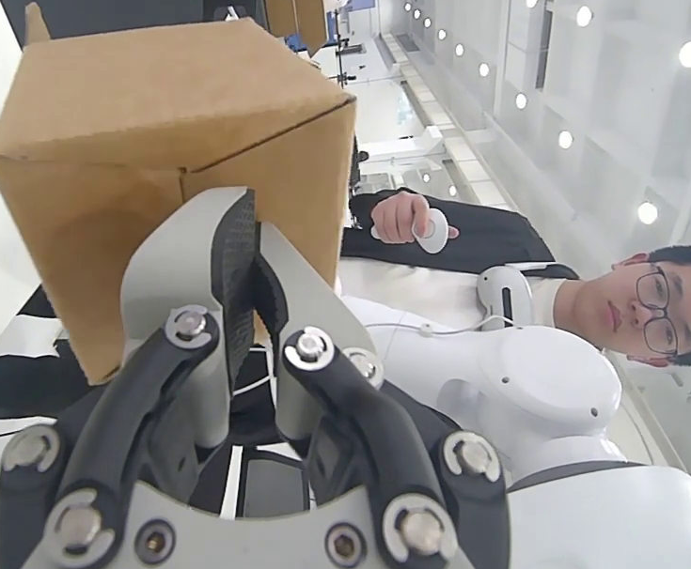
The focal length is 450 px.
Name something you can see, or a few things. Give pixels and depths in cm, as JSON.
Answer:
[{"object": "carton", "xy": [153, 104], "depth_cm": 10.1}]

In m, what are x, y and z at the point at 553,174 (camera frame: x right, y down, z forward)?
(2.655, -1.436, 6.230)

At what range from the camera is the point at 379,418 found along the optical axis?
0.260 feet

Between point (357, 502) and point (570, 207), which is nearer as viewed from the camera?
point (357, 502)

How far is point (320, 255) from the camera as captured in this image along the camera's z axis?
0.141 meters

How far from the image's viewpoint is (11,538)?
5.7 cm

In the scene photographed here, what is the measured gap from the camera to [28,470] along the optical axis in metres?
0.065

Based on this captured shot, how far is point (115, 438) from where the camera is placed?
2.67 inches

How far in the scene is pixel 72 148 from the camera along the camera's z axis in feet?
0.296

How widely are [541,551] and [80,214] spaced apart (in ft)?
1.054

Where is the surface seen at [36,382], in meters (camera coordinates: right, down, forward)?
(-0.713, 0.240, 0.951)

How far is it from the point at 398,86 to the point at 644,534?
7.751 meters

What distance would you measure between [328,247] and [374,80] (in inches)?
307.95

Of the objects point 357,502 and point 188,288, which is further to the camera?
point 188,288

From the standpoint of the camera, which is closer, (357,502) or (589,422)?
(357,502)

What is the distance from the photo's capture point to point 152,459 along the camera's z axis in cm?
7.4

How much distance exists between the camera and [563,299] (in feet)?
2.573
